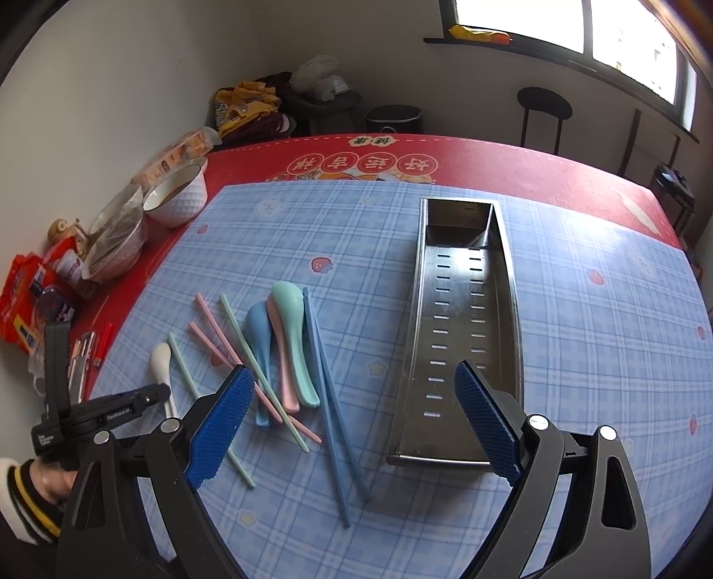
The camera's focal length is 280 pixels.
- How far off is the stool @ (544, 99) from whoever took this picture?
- 26.5 inches
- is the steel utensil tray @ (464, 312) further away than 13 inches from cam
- no
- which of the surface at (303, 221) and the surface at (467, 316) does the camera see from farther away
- the surface at (303, 221)
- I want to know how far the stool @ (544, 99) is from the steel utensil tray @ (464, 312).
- 43.7 inches
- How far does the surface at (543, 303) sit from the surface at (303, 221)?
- 12.9 inches
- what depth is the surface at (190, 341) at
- 11.6 inches
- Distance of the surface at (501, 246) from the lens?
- 9.8 inches
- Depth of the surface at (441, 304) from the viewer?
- 10.5 inches
